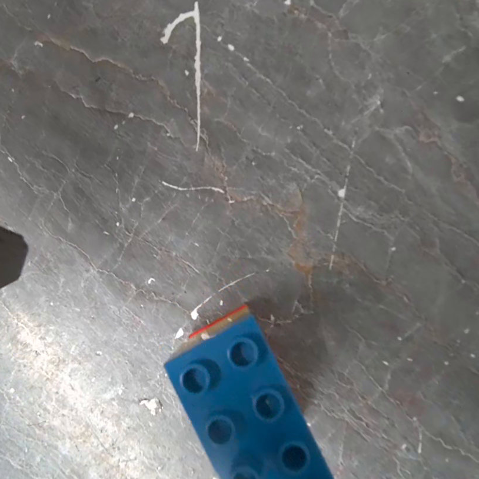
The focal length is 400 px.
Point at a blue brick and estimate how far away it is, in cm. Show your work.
Location: (229, 383)
Edge pixels: (209, 458), (301, 412)
Span in pixels = sqrt((301 - 209)**2 + (458 - 412)**2) = 103 px
Physical span ~ 3.1 cm
Distance from the camera = focal length * physical span / span in pixels = 400 * 3.1 / 103 = 12.0 cm
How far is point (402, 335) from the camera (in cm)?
19.8
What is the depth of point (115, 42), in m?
0.21
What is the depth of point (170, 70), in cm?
20.6
